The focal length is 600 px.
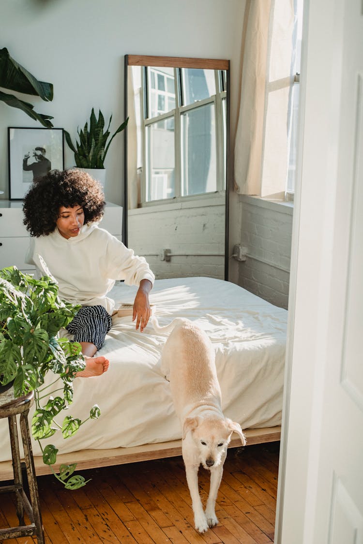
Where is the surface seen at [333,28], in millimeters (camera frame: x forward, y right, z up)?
(1152, 292, 466)

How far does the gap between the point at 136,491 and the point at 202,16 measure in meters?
3.39

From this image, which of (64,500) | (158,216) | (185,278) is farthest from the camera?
(158,216)

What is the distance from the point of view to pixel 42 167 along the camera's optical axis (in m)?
4.18

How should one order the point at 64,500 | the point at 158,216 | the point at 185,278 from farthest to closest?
the point at 158,216 → the point at 185,278 → the point at 64,500

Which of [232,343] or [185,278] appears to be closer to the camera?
[232,343]

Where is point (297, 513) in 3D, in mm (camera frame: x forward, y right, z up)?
(1345, 259, -541)

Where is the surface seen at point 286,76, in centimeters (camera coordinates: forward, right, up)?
(399, 70, 130)

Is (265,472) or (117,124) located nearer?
(265,472)

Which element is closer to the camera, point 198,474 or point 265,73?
point 198,474

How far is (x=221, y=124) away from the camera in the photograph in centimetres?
446

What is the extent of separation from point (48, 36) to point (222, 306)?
7.60 feet

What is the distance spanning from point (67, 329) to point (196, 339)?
60cm

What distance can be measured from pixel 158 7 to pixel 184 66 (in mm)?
447

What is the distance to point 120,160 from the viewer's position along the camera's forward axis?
4410 mm

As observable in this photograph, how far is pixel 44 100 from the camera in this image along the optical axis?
4109 mm

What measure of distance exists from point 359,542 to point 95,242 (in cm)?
195

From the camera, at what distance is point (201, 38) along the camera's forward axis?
14.5ft

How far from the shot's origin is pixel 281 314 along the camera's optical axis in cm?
302

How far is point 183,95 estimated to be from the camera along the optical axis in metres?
4.36

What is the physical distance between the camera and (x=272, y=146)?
13.3 feet

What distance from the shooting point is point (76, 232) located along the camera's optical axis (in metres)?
2.71

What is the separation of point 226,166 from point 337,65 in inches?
134
